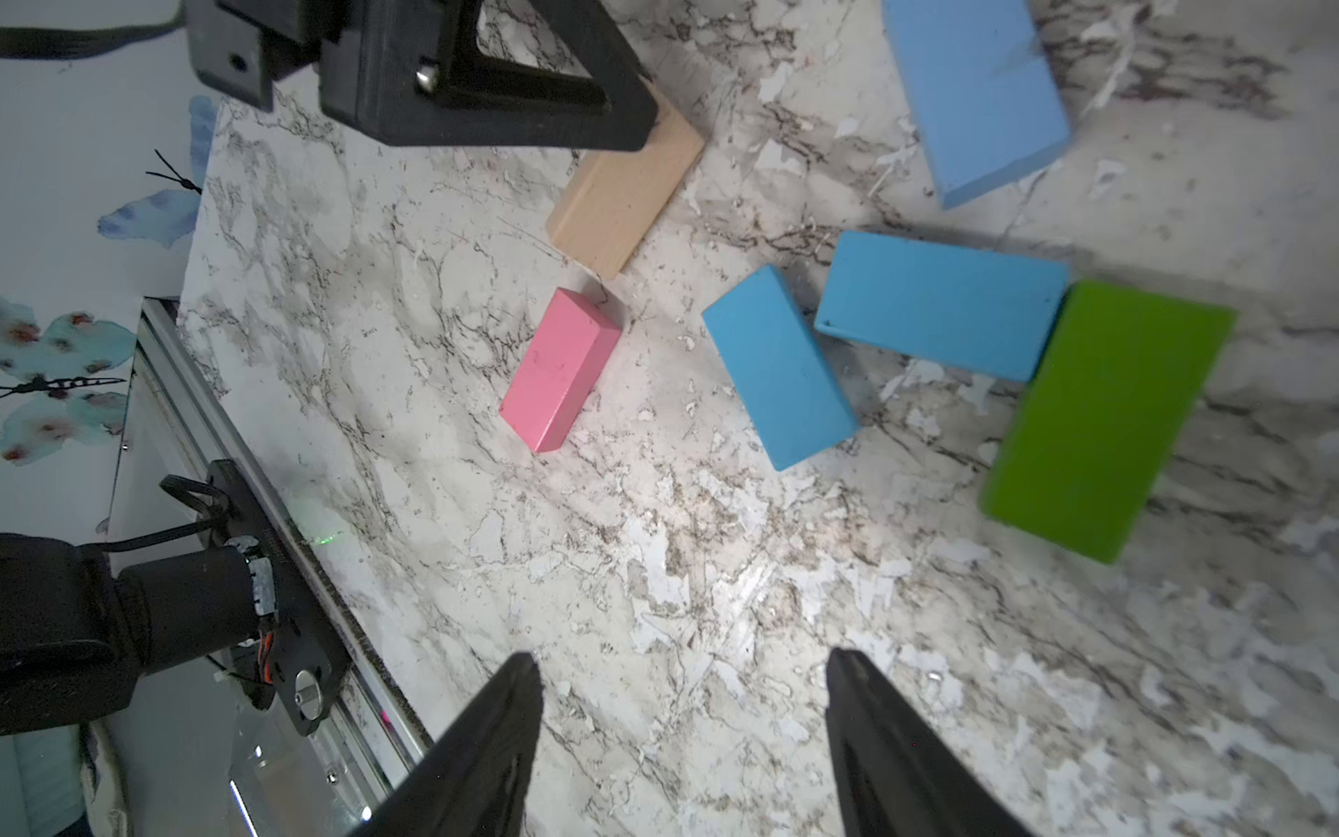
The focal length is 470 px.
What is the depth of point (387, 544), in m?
0.279
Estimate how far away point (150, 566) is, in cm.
28.7
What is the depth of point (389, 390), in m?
0.273
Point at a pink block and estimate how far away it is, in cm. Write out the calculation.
Position in the image: (562, 369)
Opposite edges: (524, 442), (599, 292)
Apparent span = √((599 - 524)² + (442 - 292)²) = 168 px
Physical span ≈ 6.8 cm
Distance = focal length · physical span / apparent span = 470 · 6.8 / 168 = 19.0 cm
